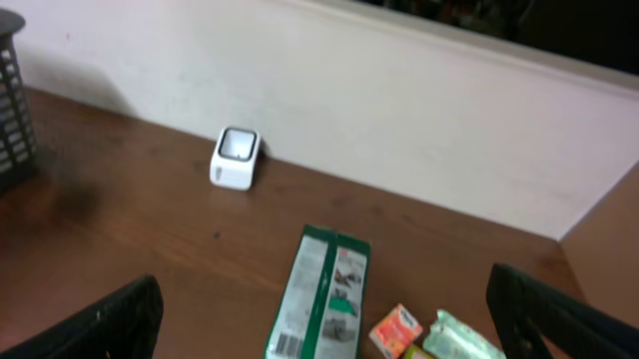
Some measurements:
Prompt: Looking at the image, how far left or right of the fingertips is the barcode at (x=290, y=343)? Round it. Use a full sentence.
Response: The lateral move that lines the hand up with the barcode at (x=290, y=343) is 0.04 meters to the left.

Prompt: Looking at this frame, how far are the fingertips from the green pack at (x=316, y=329)? Round it. Use a full sentence.
Response: Distance from the claw tips to the green pack at (x=316, y=329) is estimated at 0.45 meters.

Prompt: In the end effector frame, what up/down move lines me up with the barcode at (x=290, y=343)? Round it. Use a full sentence.
Response: The TCP, moving up or down in the tool frame to center on the barcode at (x=290, y=343), needs to go 0.34 meters down.

